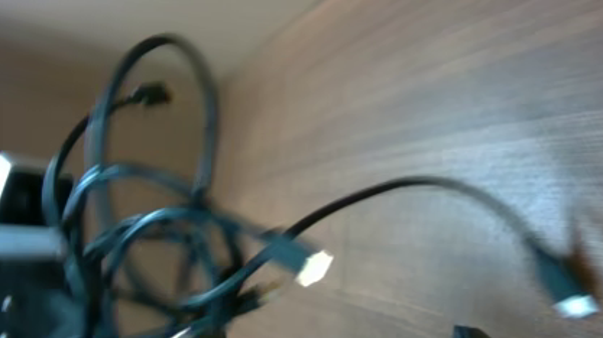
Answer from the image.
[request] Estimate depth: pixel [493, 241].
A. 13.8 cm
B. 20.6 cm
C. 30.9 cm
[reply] C. 30.9 cm
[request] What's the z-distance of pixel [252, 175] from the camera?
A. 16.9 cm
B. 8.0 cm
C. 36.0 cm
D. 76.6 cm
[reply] D. 76.6 cm
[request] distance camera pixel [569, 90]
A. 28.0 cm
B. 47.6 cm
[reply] A. 28.0 cm
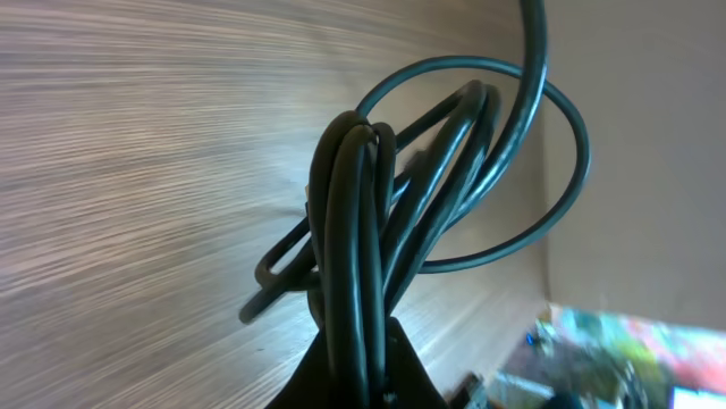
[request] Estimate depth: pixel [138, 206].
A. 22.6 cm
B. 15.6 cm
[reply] A. 22.6 cm
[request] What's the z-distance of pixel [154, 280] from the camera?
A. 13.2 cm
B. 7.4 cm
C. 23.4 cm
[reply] C. 23.4 cm
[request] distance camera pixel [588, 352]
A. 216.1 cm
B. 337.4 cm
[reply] A. 216.1 cm
